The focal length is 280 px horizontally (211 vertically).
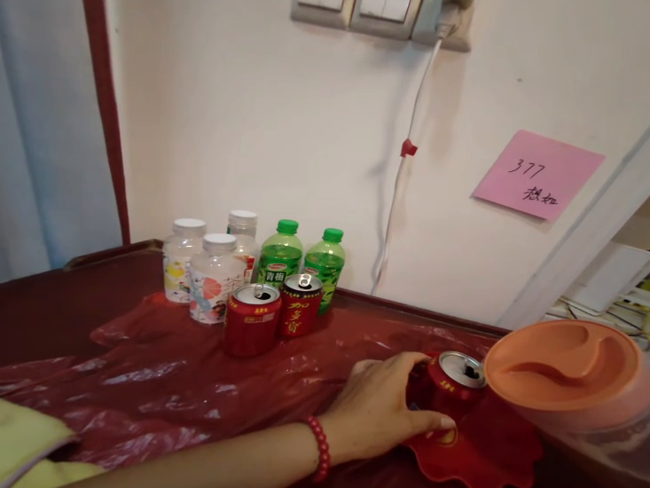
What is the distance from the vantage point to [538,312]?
19.06 inches

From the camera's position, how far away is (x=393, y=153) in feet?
1.48

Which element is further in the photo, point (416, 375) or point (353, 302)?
point (353, 302)

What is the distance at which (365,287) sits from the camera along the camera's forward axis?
576 mm

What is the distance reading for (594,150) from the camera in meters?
0.36

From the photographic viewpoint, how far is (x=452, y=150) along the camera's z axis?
16.45 inches

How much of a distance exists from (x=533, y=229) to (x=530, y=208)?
50 millimetres

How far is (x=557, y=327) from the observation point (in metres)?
0.23

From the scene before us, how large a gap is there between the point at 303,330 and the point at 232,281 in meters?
0.14

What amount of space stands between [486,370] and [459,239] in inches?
11.84

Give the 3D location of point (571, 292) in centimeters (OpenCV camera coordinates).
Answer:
(51.5, 13.5, 50.7)

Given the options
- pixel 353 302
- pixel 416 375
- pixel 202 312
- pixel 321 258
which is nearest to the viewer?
pixel 416 375

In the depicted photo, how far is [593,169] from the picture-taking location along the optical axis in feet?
1.22

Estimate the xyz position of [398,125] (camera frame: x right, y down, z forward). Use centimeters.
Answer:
(11.7, -24.4, 43.2)

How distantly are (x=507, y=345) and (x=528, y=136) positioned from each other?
0.39 m

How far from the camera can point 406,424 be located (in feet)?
0.77

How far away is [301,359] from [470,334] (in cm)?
32.0

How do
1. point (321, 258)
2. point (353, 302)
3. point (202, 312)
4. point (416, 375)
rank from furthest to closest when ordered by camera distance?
point (353, 302) > point (321, 258) > point (202, 312) > point (416, 375)

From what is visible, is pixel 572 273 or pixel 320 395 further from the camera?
pixel 572 273

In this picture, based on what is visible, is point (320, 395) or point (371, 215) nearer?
point (320, 395)

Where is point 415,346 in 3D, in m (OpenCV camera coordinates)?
(0.151, 0.227, 0.438)

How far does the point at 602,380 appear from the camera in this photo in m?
0.17

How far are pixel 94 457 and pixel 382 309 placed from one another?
419 millimetres
